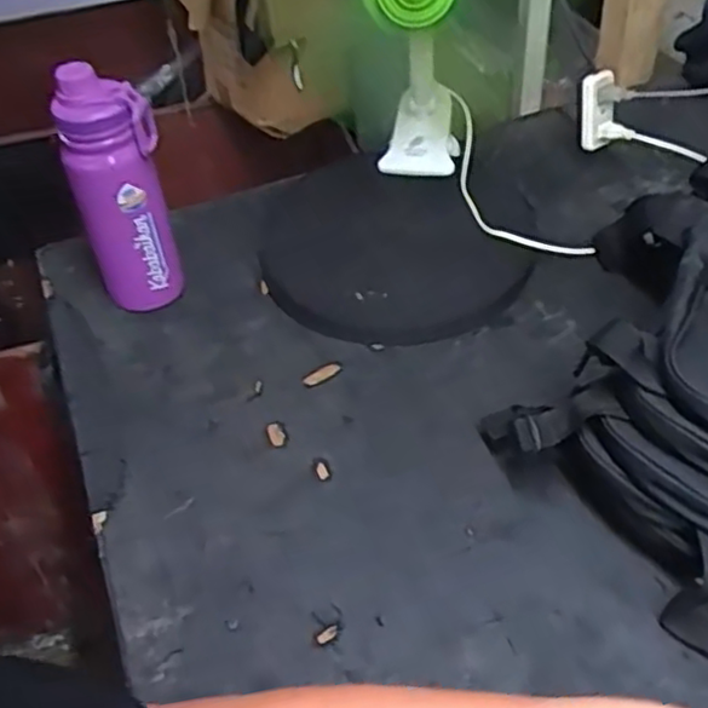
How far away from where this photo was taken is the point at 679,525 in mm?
538

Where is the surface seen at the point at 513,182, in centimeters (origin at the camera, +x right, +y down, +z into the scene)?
(18.6, -20.0, 94.7)

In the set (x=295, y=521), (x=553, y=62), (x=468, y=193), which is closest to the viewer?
(x=295, y=521)

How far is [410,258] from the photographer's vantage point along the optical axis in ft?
2.578

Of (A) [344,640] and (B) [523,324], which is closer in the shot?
(A) [344,640]

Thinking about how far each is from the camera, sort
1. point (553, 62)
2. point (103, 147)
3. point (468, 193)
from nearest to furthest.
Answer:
point (103, 147)
point (468, 193)
point (553, 62)

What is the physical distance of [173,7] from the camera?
47.80 inches

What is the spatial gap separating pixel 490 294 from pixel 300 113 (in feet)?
2.338

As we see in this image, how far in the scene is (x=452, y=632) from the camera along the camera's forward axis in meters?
0.552

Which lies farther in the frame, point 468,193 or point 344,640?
point 468,193

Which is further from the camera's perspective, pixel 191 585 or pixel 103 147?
pixel 103 147

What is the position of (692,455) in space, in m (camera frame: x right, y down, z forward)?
(0.221, 0.066, 0.529)

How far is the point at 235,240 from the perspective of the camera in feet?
2.844

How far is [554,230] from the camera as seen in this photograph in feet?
2.977

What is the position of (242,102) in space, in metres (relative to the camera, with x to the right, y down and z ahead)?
(-0.185, -0.418, 1.352)

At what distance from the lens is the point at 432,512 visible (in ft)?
2.054

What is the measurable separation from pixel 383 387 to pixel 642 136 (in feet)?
1.462

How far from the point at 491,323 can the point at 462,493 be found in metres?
0.201

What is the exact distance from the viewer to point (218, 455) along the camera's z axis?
2.181ft

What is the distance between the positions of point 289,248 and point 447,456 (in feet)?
0.970

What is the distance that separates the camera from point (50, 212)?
4.882 ft

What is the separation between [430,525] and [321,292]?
0.911 ft

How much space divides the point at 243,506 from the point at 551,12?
1.101m
